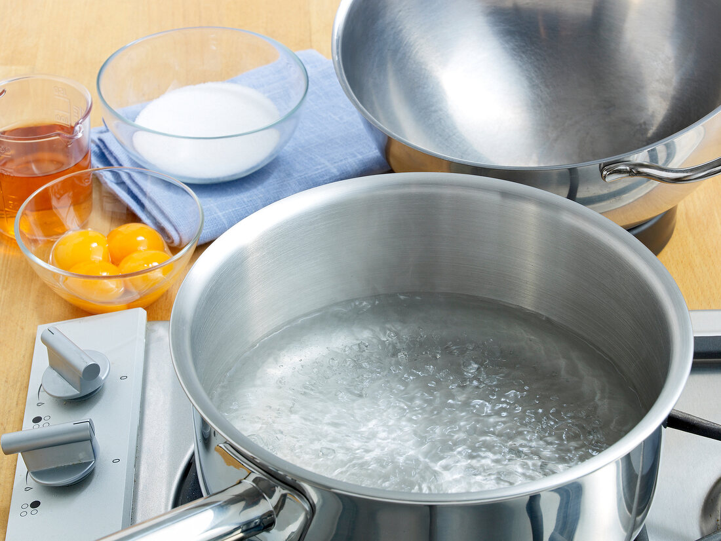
I'm curious how wide the glass bowl near (x=202, y=101) is. [inches] Reply in plain English.
Best guess: 5.7 inches.

How far is it from the white sugar near (x=208, y=122) over to the blue folded cloth near (x=282, y=177) (inches)? Reply in plain English.
Estimated: 2.5 inches.

Give me the range from the camera to the blue folded cloth. [inches] Reply in plain English.
Its depth is about 32.5 inches.

The white sugar near (x=208, y=122) length (inches)? Reply in plain English.
Maybe 4.0 inches.

